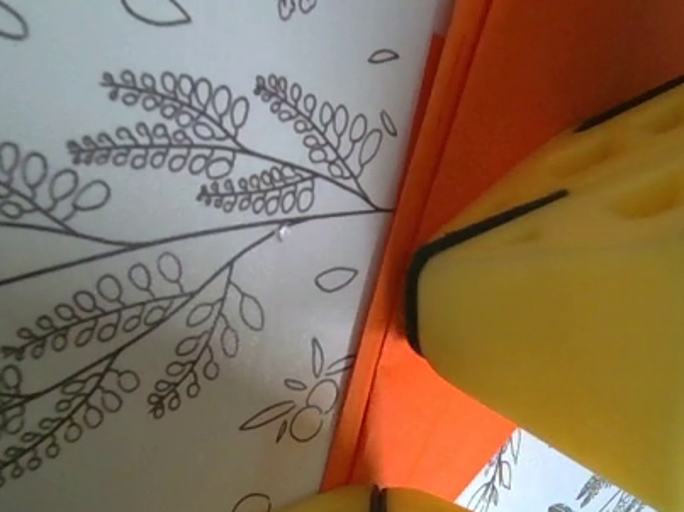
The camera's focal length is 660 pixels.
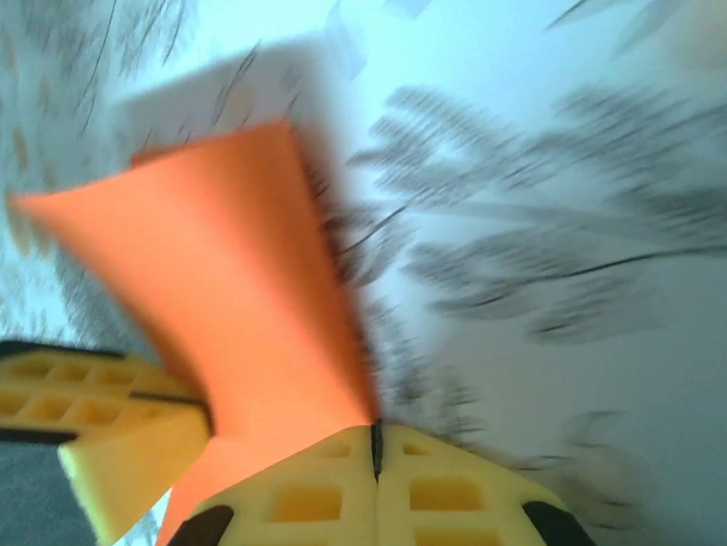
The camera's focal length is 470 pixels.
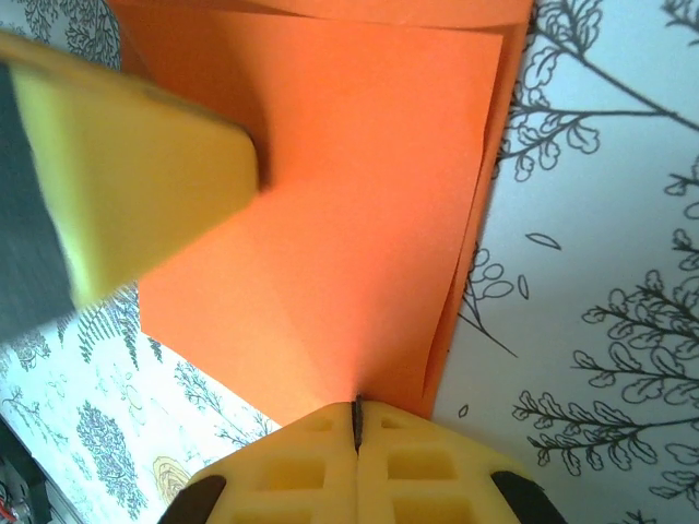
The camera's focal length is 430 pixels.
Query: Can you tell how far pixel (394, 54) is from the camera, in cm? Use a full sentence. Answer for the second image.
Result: The range from the camera to pixel (394, 54) is 7.4 centimetres.
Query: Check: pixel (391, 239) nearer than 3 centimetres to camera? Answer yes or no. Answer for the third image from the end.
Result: no
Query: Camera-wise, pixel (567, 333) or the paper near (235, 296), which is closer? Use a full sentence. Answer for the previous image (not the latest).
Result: Comparing pixel (567, 333) and the paper near (235, 296), the smaller distance from the camera belongs to pixel (567, 333).
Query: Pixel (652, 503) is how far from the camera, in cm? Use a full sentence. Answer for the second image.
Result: The camera is separated from pixel (652, 503) by 6.2 centimetres.
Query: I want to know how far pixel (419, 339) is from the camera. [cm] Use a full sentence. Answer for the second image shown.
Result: Along the camera's viewing axis, pixel (419, 339) is 8.4 centimetres out.
